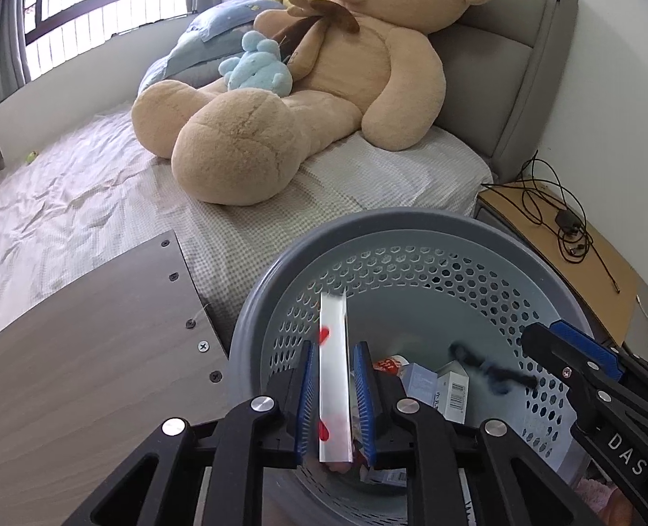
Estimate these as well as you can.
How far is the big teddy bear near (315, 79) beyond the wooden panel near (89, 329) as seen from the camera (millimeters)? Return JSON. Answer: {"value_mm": 452}
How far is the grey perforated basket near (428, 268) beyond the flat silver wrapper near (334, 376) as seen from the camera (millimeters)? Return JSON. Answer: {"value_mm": 144}
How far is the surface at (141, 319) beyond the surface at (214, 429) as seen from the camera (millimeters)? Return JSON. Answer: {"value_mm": 117}
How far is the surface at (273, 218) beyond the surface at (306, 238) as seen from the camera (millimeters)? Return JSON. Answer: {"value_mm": 222}
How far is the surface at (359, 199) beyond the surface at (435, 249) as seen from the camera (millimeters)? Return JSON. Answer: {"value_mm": 234}
